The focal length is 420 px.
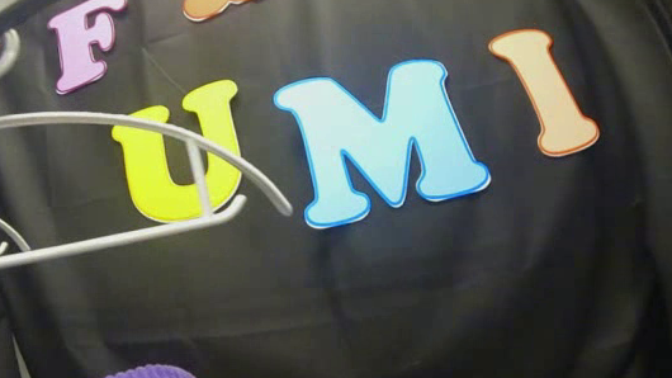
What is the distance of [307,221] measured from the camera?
724mm

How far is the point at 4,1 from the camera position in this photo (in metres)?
1.596

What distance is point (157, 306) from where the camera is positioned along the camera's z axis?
70.6 centimetres

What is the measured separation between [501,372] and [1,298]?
3.921 ft

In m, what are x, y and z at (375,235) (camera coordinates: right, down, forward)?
(0.073, 0.090, 0.713)

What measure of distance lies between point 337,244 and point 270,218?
13.2 cm

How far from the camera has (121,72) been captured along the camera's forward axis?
0.855 m

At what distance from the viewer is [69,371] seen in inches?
27.30

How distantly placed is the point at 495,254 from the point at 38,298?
3.281 feet

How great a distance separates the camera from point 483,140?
0.747 m

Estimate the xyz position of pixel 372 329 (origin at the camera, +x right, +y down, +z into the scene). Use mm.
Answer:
(77, 272, 680)

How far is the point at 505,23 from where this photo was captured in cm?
79.4

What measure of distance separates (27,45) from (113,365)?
3.617 ft

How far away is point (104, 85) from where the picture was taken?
85.3 cm

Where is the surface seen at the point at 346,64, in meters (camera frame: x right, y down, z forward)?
(0.036, -0.283, 0.798)

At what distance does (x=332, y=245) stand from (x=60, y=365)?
0.705 meters

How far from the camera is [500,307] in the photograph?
0.696m

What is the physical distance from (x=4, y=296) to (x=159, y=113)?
68.4 centimetres
